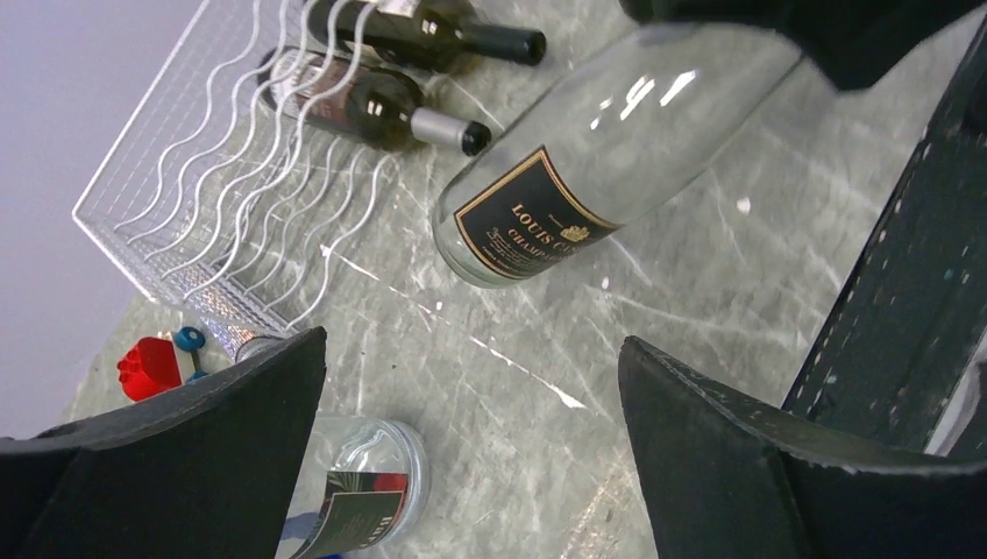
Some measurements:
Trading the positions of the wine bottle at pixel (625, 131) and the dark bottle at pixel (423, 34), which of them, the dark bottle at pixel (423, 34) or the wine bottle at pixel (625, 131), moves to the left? the wine bottle
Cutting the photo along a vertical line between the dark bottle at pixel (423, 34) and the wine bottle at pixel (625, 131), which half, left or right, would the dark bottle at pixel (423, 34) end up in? left
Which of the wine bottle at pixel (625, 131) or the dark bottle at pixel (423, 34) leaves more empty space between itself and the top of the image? the wine bottle
